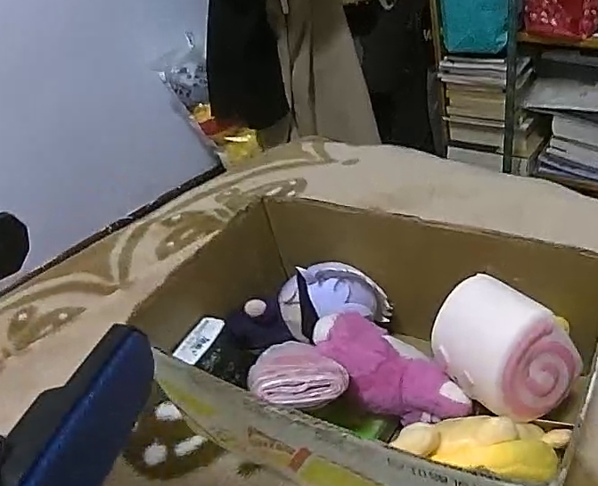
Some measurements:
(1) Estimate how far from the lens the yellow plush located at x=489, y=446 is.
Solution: 0.223 m.
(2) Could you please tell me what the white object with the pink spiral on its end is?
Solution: It looks like a soft cushion or plush shaped like a roll cake.
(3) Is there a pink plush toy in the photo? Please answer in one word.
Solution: Yes
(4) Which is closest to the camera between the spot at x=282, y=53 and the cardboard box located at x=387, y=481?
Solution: The cardboard box located at x=387, y=481.
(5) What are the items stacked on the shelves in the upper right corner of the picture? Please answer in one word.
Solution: Books
